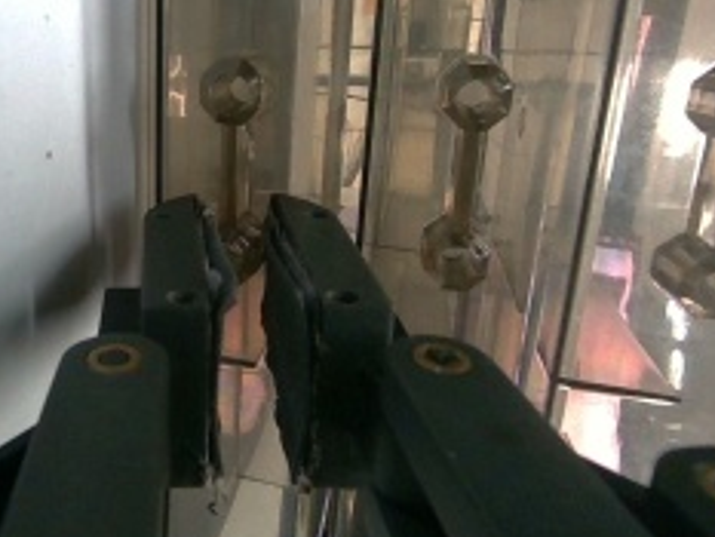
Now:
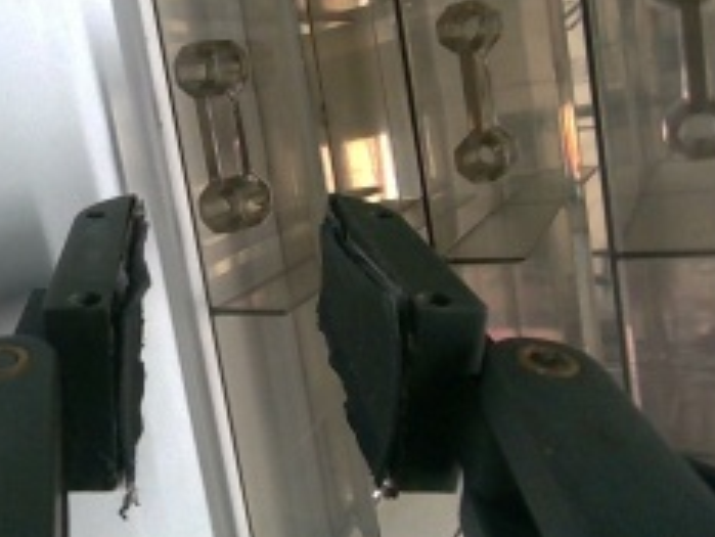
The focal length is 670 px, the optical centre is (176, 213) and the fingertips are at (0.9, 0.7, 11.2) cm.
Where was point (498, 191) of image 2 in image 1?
[466, 305]
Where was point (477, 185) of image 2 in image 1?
[439, 283]
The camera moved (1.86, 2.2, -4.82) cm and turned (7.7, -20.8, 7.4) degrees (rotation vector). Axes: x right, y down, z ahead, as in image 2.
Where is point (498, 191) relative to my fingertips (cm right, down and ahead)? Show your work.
Same point in image 1: (466, 305)
Lens distortion: small
Corrected for the turn = (466, 305) rotated by (-7.7, 20.8, -7.4) degrees = (864, 371)
Shift in x = 864 - 498 = 366 px
Pixels from centre = 864 - 176 = 688 px
Depth = (focal length * move right - pixels from centre * move ahead) / shift = (670 * 1.86 - 688 * (-4.82)) / 366 = (1246.2 - (-3316.16)) / 366 = 4562.36 / 366 = 12.5 cm
Right of the camera = (x - centre x) * depth / focal length = (498 - 176) * 12.5 / 670 = 6.0 cm
Down from the camera = (y - centre y) * depth / focal length = (191 - 213) * 12.5 / 670 = -0.4 cm
From the fingertips = (right, down, depth) - fingertips = (6.0, -0.4, 12.5) - (0.9, 0.7, 11.2) = (5.1, -1.1, 1.3) cm
Would the fingertips close on that exact spot? no
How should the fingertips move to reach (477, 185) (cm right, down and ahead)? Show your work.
Same point in image 1: (439, 283)
Lens distortion: small
Corrected for the turn = (439, 283) rotated by (-7.7, 20.8, -7.4) degrees = (812, 344)
Shift in x = 812 - 477 = 335 px
Pixels from centre = 812 - 176 = 636 px
Depth = (focal length * move right - pixels from centre * move ahead) / shift = (670 * 1.86 - 636 * (-4.82)) / 335 = (1246.2 - (-3065.52)) / 335 = 4311.72 / 335 = 12.9 cm
Right of the camera = (x - centre x) * depth / focal length = (477 - 176) * 12.9 / 670 = 5.8 cm
Down from the camera = (y - centre y) * depth / focal length = (185 - 213) * 12.9 / 670 = -0.5 cm
From the fingertips = (right, down, depth) - fingertips = (5.8, -0.5, 12.9) - (0.9, 0.7, 11.2) = (4.9, -1.2, 1.7) cm
Would the fingertips close on that exact spot? no
